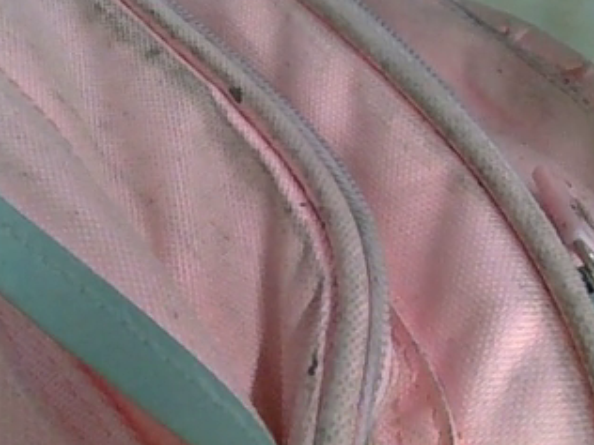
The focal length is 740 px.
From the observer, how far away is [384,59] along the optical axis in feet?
0.41

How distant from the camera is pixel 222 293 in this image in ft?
0.34

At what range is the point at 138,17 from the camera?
0.12 meters

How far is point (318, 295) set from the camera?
95mm

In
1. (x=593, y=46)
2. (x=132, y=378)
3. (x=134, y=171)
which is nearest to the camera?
(x=132, y=378)

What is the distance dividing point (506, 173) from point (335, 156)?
2.6 centimetres

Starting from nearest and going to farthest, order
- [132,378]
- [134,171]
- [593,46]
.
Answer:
1. [132,378]
2. [134,171]
3. [593,46]

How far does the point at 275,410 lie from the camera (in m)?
0.09

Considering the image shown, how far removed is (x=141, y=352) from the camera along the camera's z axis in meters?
0.09

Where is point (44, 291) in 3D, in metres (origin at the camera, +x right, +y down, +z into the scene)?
(-0.032, 0.009, 0.093)

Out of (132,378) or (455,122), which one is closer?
(132,378)

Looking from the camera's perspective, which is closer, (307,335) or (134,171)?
(307,335)

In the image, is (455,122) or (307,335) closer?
(307,335)

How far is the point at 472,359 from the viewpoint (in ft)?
0.34

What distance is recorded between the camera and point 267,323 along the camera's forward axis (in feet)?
0.33

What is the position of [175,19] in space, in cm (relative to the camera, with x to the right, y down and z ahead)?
(-2.0, -3.4, 12.4)

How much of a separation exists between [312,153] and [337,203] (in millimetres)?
11

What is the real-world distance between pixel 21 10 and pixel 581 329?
0.11m

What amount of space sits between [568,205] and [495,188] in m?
0.03

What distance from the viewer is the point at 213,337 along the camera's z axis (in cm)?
9.9

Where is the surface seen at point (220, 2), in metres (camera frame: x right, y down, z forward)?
(-0.014, -0.040, 0.136)

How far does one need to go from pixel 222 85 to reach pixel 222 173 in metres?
0.02

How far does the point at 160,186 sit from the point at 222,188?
0.01 metres
